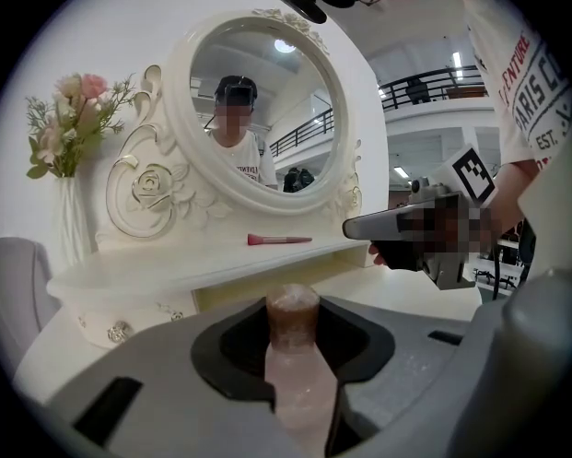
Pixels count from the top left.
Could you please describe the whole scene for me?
A cream-coloured dressing table with carved floral decoration stands against a white wall, with a vase of flowers on the left and a reddish brush lying on its shelf. In the foreground, a grey and black gripper holds a pinkish item with a brownish top. On the right, a person in a white printed shirt holds another device with a black-and-white square marker, and a railing and bright lights are visible behind.
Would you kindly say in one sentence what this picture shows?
The picture shows a gripper holding a pinkish item in front of an ornate cream vanity with a mirror, while a person on the right holds a second device with a marker on it.
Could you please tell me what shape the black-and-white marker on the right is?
The marker is square and appears tilted.
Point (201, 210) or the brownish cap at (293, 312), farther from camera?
Point (201, 210).
